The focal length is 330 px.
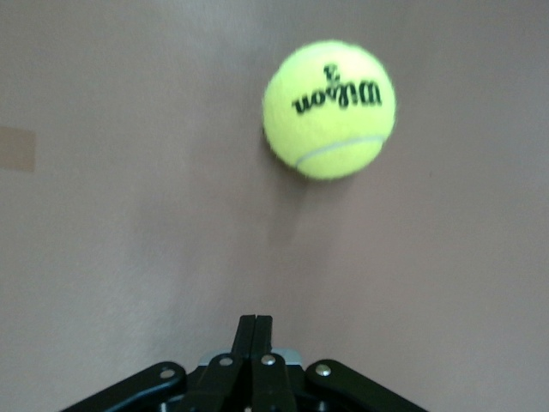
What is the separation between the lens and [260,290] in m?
0.225

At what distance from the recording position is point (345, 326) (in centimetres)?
24.1

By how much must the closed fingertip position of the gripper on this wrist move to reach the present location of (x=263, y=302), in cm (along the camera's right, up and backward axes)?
(0.1, -0.1, -6.3)

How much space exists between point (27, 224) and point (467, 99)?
11.30 inches

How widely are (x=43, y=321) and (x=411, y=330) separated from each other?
254mm

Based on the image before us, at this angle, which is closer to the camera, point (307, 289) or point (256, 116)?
point (256, 116)

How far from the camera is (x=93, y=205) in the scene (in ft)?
0.650

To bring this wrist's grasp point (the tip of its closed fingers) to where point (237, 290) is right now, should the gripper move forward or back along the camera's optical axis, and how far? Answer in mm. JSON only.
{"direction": "forward", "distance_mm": 59}

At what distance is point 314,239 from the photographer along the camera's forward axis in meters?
0.224

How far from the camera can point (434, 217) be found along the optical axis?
0.233 metres

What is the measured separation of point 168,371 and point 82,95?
158 millimetres

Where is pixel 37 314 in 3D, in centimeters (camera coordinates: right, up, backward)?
(-15.1, -6.6, -20.7)

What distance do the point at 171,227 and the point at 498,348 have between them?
272mm

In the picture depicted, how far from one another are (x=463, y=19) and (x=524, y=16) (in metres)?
0.042

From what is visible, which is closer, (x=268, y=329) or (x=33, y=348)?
(x=268, y=329)

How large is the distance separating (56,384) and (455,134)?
12.38 inches

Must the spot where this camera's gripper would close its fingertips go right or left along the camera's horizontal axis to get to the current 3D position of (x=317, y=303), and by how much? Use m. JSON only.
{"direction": "right", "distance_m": 0.039}

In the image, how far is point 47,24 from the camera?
0.577 feet

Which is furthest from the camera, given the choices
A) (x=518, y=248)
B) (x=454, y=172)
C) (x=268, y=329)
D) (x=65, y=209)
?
(x=518, y=248)

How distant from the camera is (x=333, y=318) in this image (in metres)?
0.238

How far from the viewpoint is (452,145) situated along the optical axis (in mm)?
224

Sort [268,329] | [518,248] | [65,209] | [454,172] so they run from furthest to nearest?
[518,248] > [454,172] > [65,209] > [268,329]

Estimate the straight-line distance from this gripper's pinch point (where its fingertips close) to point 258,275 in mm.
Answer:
61

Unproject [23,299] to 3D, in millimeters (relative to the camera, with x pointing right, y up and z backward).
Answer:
(-157, -55, -203)

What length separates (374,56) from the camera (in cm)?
20.4

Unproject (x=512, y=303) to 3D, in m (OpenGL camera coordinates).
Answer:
(0.185, -0.074, -0.259)
